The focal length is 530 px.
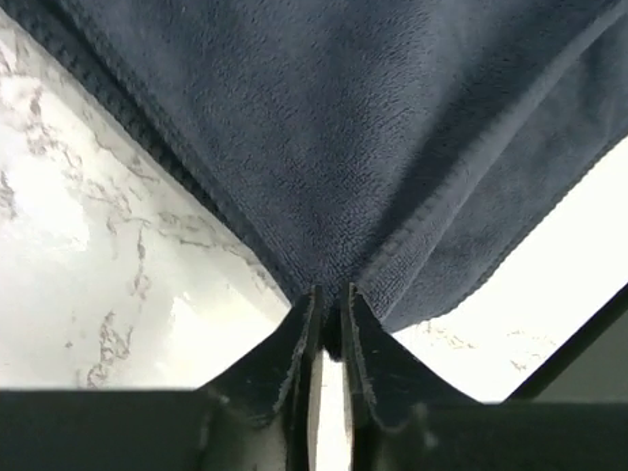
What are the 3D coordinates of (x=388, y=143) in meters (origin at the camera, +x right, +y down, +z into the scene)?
(0.028, -0.035, 0.198)

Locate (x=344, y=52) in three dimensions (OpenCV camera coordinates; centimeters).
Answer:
(1.1, -6.5, 18.7)

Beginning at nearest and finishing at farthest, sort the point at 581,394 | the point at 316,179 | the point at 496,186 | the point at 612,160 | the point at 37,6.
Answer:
the point at 37,6
the point at 316,179
the point at 496,186
the point at 612,160
the point at 581,394

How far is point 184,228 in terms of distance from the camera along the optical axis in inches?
7.54

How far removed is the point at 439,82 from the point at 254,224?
8.9cm

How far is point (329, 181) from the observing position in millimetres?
194

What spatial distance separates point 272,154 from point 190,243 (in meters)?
0.044

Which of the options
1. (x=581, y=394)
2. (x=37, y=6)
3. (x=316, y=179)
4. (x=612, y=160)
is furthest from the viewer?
(x=581, y=394)

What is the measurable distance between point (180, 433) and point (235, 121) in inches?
6.06

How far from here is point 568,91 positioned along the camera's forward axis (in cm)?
22.2

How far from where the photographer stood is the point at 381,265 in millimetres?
197

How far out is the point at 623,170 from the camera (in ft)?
0.824

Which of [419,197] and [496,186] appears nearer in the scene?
[419,197]

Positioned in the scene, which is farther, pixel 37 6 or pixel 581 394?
pixel 581 394

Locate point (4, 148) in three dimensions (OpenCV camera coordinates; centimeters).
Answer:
(-9.6, -2.7, 16.7)

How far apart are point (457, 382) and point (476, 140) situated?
0.468ft

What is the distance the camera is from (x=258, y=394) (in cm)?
8.2

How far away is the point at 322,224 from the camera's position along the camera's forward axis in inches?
7.67

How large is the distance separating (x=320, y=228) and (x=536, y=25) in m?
0.120

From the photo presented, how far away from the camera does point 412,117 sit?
200mm

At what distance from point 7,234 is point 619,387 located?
30.1cm

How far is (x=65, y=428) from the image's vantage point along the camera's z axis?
0.110 feet

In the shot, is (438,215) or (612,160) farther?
(612,160)
